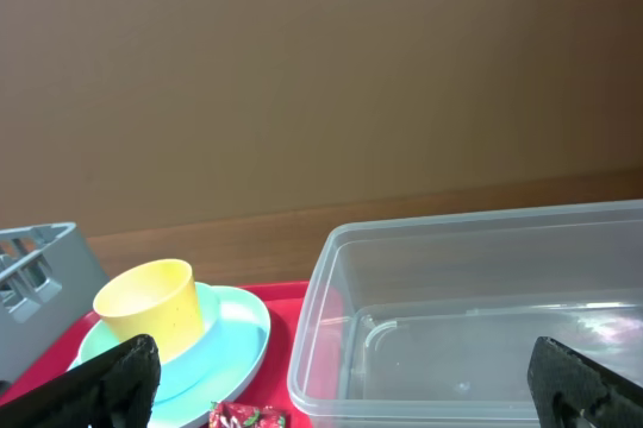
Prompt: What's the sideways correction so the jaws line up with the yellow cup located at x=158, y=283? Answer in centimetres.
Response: left: 16.0cm

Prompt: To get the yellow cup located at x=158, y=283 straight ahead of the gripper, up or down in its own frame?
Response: down

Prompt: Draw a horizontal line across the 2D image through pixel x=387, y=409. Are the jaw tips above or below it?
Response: above

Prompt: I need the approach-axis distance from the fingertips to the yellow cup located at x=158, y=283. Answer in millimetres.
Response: about 202mm

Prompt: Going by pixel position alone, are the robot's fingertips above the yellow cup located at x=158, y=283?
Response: no

